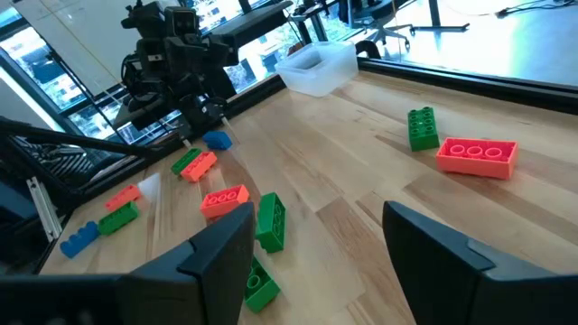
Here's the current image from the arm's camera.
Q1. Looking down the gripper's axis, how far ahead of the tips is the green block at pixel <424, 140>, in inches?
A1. approx. 9.4 in

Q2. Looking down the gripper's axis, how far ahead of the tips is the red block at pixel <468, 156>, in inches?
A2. approx. 6.9 in

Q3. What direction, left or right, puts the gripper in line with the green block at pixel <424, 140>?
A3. right

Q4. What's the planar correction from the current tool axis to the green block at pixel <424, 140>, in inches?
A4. right by 5.7 in, then down by 1.6 in

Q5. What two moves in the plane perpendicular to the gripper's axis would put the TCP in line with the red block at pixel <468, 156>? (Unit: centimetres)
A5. right by 16.0 cm, then down by 3.9 cm

